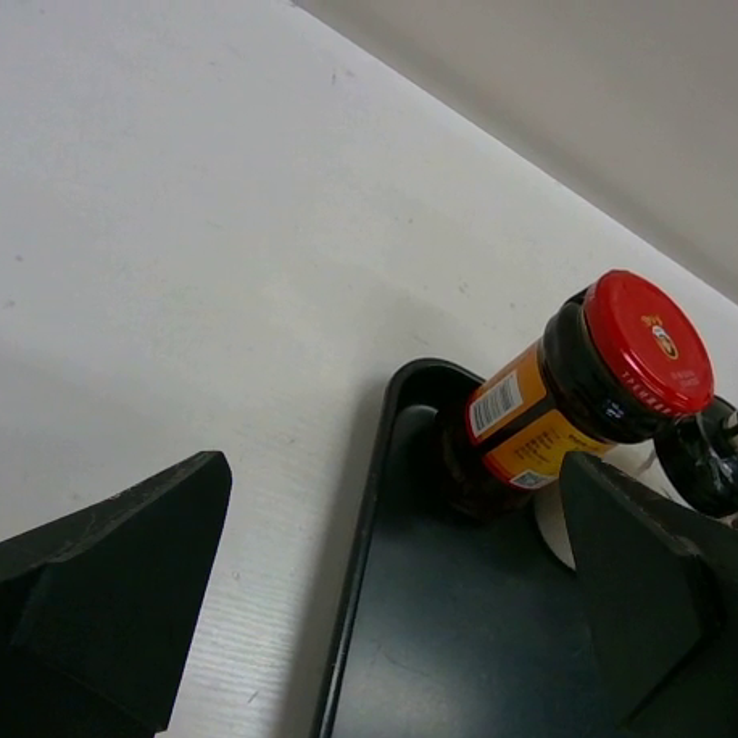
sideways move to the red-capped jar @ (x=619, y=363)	Right: 3.2 in
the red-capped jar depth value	9.1 in
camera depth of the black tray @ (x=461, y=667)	11.2 in
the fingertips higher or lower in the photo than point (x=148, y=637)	Higher
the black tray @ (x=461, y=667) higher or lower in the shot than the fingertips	Lower
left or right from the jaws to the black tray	Right
